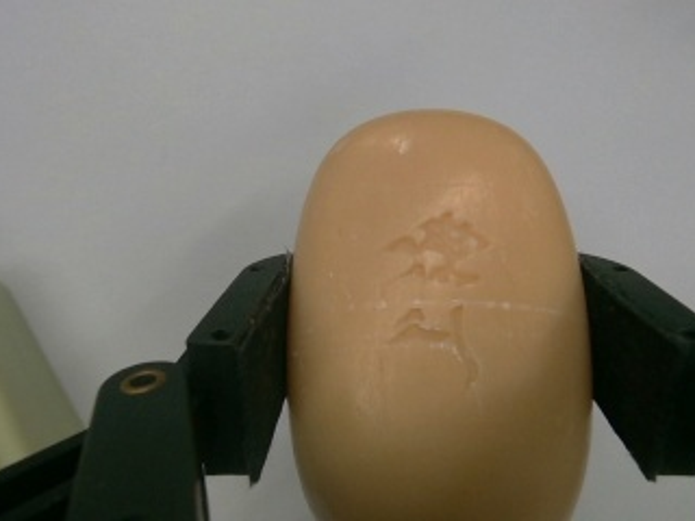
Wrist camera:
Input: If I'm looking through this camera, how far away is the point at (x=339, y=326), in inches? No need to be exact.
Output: 3 in
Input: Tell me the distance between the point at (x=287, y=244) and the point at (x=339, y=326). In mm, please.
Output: 115 mm
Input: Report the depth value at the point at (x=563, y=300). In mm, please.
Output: 78 mm
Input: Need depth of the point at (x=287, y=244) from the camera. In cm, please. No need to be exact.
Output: 19 cm
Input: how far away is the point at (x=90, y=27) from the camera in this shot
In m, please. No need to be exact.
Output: 0.25 m
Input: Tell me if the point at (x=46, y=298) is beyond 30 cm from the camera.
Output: nope
